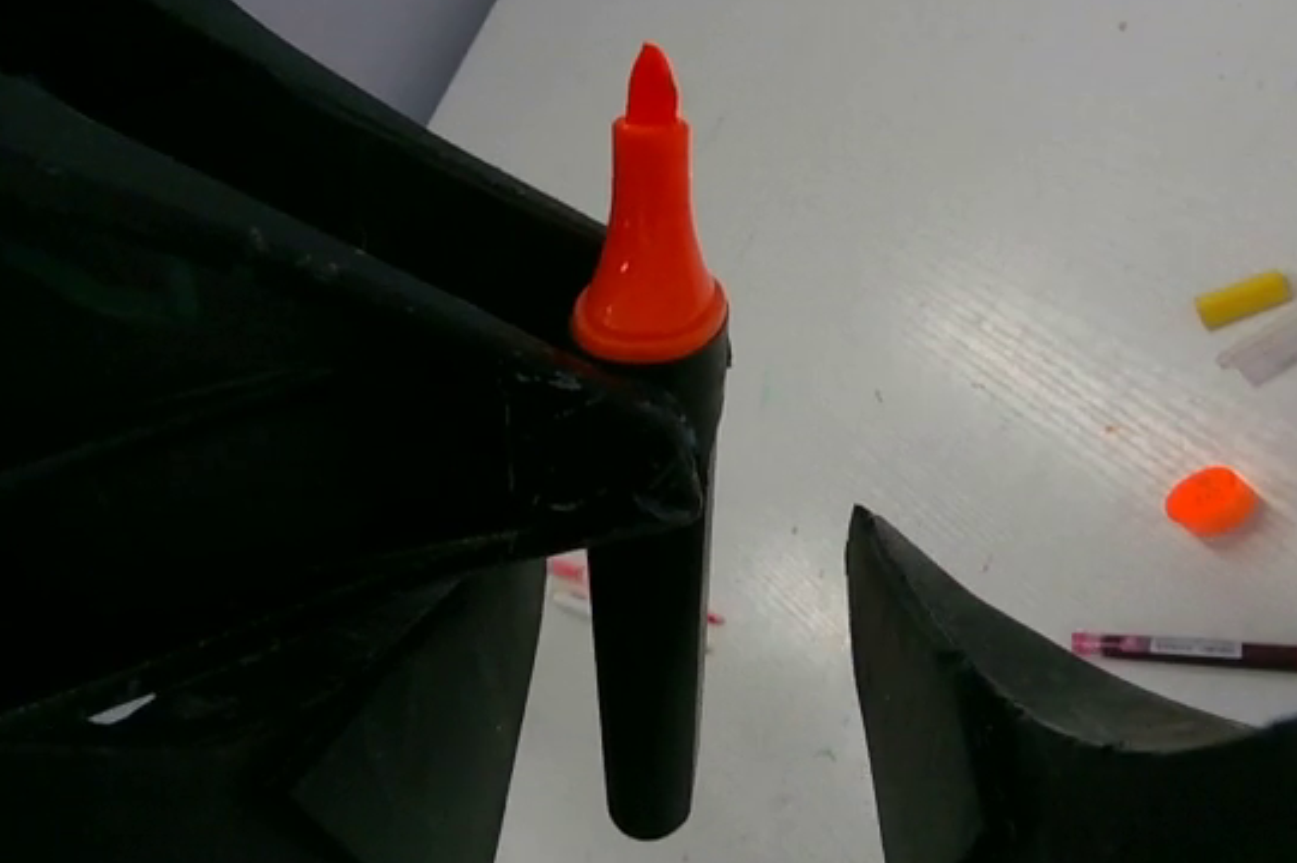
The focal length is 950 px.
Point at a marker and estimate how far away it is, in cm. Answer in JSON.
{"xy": [650, 315], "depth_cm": 9.6}
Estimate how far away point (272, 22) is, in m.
0.692
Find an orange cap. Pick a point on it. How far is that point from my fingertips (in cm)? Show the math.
Where the fingertips would meet: at (692, 535), depth: about 14.9 cm
Orange cap: at (1216, 499), depth: about 32.1 cm
Forward = object depth - fingertip depth = 32.1 - 14.9 = 17.2 cm
Right of the fingertips: about 17.3 cm
Down from the fingertips: about 1.0 cm
Total distance = sqrt(forward^2 + right^2 + down^2) = sqrt(17.2^2 + 17.3^2 + 1.0^2) = 24.4 cm
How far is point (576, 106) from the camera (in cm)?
63.8
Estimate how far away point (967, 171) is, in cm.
44.3
